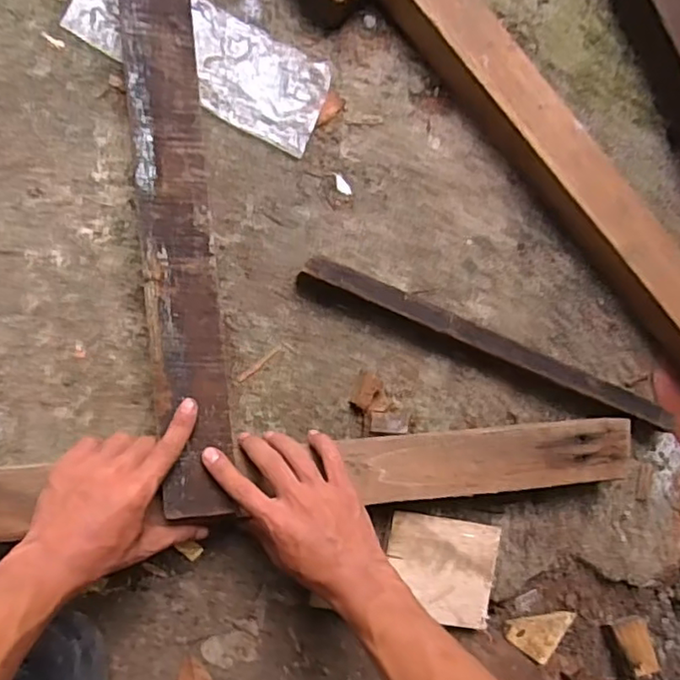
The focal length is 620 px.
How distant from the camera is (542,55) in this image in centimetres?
70.8

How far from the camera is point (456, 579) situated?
0.575 meters

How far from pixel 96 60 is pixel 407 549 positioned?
0.530m

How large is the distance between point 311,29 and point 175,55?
15.9cm

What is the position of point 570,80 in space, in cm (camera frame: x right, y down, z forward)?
(23.0, -25.0, 70.7)

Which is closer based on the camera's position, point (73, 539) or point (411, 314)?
point (73, 539)

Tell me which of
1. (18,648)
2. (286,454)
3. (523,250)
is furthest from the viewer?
(523,250)

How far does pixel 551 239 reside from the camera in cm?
67.5

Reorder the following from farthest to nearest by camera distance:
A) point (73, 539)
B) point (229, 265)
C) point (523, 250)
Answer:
point (523, 250) > point (229, 265) > point (73, 539)

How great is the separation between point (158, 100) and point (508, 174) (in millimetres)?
345

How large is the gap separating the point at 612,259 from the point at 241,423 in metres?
0.396

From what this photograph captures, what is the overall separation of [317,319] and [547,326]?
0.775 ft

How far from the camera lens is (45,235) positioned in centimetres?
55.8

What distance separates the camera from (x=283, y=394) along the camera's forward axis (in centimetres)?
58.8

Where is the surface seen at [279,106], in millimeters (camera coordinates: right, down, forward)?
(-60, -208, 628)

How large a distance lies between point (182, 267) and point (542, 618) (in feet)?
1.607

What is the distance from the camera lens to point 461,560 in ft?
1.894

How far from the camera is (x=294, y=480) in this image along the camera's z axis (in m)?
0.478

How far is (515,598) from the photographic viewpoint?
609 millimetres

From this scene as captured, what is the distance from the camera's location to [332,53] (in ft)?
2.138

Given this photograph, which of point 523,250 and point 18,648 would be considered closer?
point 18,648

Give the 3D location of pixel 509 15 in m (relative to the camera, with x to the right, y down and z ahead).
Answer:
(0.166, -0.313, 0.709)

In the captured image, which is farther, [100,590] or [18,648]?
[100,590]
